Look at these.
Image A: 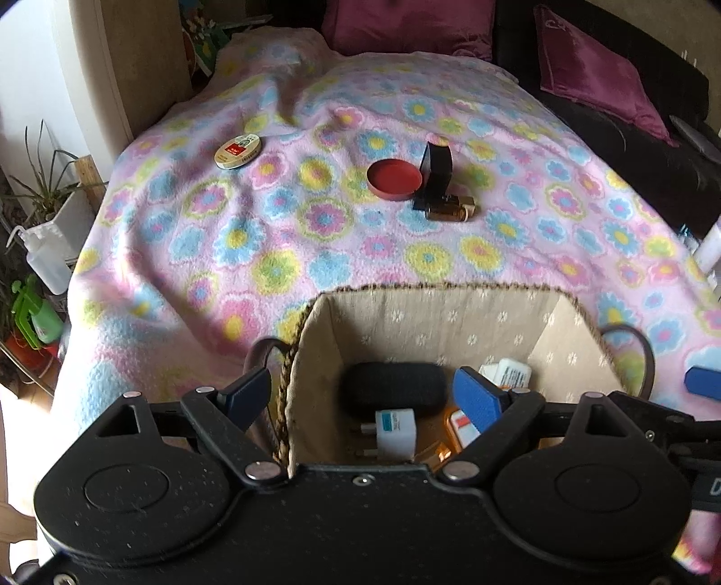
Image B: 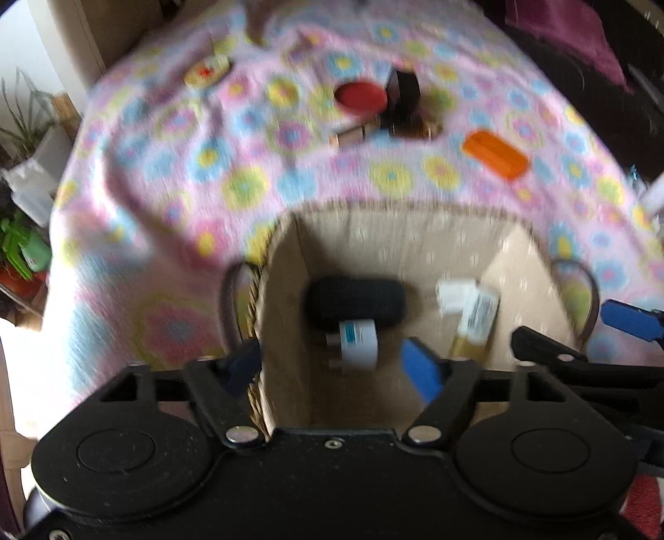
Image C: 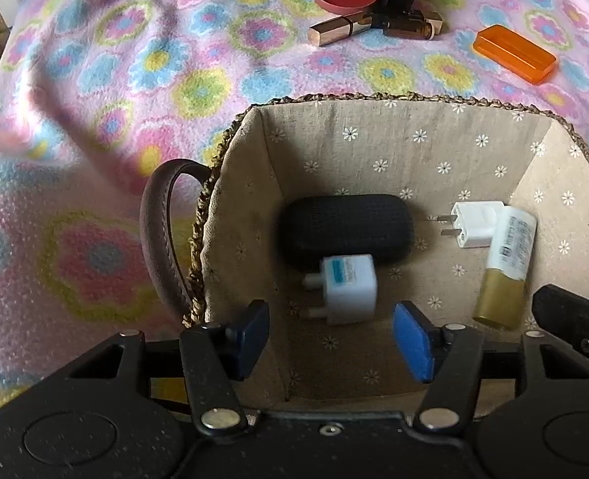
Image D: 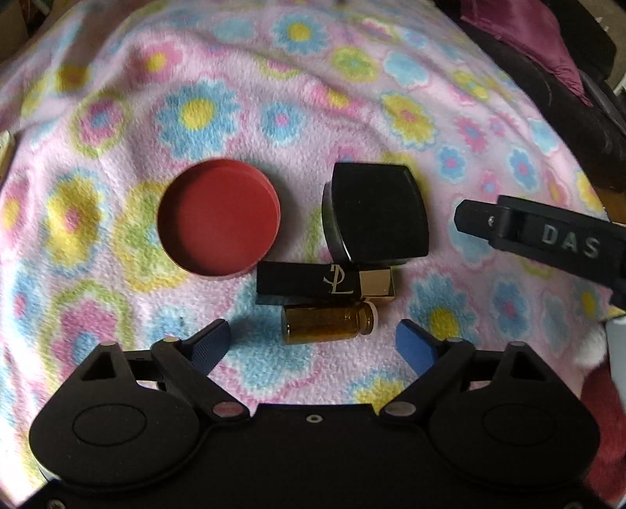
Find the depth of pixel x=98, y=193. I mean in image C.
It's roughly 21.6 cm from the lens.
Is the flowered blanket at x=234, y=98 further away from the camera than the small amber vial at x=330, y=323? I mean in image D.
yes
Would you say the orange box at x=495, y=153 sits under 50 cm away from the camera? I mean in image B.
yes
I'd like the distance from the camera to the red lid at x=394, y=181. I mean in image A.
Its depth is about 44.0 cm.
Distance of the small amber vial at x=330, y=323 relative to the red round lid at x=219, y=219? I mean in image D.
Somewhere around 8.7 cm.
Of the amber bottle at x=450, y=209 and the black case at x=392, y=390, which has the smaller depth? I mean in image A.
The black case is closer.
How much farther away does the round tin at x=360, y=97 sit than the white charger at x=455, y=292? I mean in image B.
Roughly 9.8 cm farther from the camera.
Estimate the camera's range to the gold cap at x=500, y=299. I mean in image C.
Roughly 21.0 cm.
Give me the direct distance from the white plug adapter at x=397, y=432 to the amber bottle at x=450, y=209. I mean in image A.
Somewhere around 28.2 cm.
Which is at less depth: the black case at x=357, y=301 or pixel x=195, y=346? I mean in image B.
Pixel x=195, y=346 is nearer the lens.
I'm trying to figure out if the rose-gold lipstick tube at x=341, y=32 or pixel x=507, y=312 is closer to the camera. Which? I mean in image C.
The nearer one is pixel x=507, y=312.
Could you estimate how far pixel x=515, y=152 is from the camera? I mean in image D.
Roughly 24.5 cm.
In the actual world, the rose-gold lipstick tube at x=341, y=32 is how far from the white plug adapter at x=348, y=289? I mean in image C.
That's roughly 24.9 cm.
